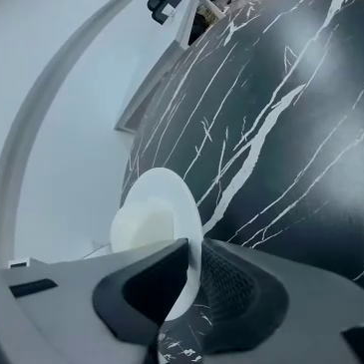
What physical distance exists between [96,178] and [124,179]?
2.286 ft

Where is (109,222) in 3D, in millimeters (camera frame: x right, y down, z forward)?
(-589, 329, 1172)

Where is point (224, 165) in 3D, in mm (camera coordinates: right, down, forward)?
(54, -20, 183)

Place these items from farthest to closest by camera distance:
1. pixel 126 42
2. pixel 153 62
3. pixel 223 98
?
pixel 126 42 → pixel 153 62 → pixel 223 98

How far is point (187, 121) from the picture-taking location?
27.8 centimetres

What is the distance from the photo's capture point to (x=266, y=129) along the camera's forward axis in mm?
140

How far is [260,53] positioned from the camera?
6.07 inches

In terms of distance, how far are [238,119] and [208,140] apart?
5.8cm

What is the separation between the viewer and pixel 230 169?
175 millimetres

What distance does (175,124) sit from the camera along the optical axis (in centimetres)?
32.4

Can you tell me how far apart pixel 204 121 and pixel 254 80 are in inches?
3.97

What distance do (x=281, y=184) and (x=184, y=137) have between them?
7.90 inches

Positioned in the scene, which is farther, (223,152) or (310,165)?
(223,152)

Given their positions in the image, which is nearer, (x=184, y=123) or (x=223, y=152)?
(x=223, y=152)

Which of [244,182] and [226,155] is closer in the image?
[244,182]

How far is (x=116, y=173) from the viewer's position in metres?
1.230

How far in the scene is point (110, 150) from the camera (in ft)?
3.949

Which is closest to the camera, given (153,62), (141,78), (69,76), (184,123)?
(184,123)

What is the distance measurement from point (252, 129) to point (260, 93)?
0.050 metres

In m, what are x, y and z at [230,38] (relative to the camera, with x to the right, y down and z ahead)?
(0.092, -0.290, 0.216)

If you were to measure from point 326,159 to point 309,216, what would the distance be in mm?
49

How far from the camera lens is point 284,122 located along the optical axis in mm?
123

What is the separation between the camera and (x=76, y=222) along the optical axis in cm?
102.4
